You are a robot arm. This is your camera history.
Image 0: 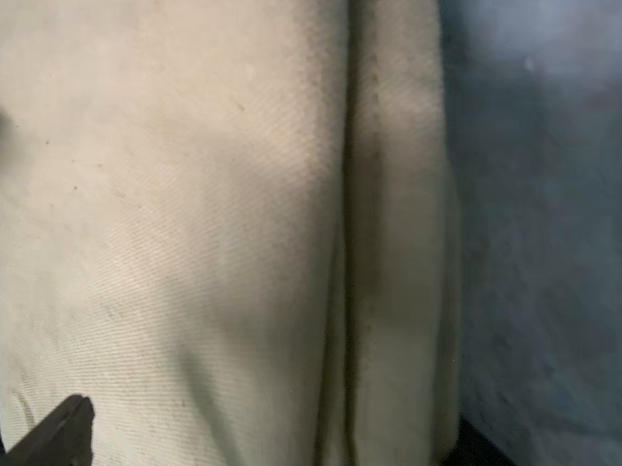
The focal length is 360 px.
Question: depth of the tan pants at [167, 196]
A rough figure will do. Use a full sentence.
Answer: The scene depth at the tan pants at [167, 196] is 9 cm.

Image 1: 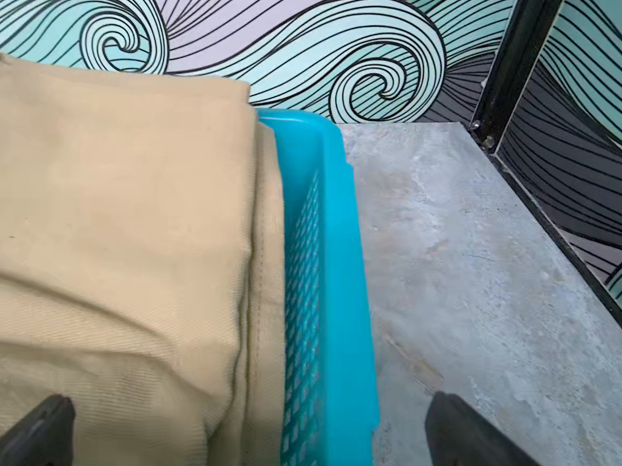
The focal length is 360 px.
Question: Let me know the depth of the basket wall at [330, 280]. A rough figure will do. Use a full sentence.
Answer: Measured from the camera, the basket wall at [330, 280] is 16 cm away.

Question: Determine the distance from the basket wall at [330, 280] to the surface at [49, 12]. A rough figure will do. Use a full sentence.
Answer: The distance from the basket wall at [330, 280] to the surface at [49, 12] is 46 cm.

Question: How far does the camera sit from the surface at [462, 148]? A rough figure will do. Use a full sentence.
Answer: The surface at [462, 148] lies at roughly 44 cm from the camera.

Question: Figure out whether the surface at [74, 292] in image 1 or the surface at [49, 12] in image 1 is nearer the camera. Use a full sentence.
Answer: Comparing how far the surface at [49, 12] in image 1 and the surface at [74, 292] in image 1 are from the camera, the nearer is the surface at [74, 292] in image 1.

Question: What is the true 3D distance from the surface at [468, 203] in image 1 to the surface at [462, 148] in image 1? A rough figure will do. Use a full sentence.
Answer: The Euclidean distance from the surface at [468, 203] in image 1 to the surface at [462, 148] in image 1 measures 9 cm.

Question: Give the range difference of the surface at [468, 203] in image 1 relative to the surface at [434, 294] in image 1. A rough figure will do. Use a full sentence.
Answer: The additional distance from the camera to the surface at [468, 203] in image 1, beyond the surface at [434, 294] in image 1, is 8 cm.

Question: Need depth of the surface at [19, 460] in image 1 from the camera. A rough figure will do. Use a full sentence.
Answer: The surface at [19, 460] in image 1 has a depth from the camera of 7 cm.

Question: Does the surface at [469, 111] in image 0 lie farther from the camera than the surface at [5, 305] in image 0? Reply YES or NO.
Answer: NO.

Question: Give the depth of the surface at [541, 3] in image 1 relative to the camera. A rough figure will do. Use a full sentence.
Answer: Looking through the camera, the surface at [541, 3] in image 1 is about 43 cm away.

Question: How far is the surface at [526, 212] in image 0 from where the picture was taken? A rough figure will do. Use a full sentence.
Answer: By my estimate, the surface at [526, 212] in image 0 is 9 cm from the camera.

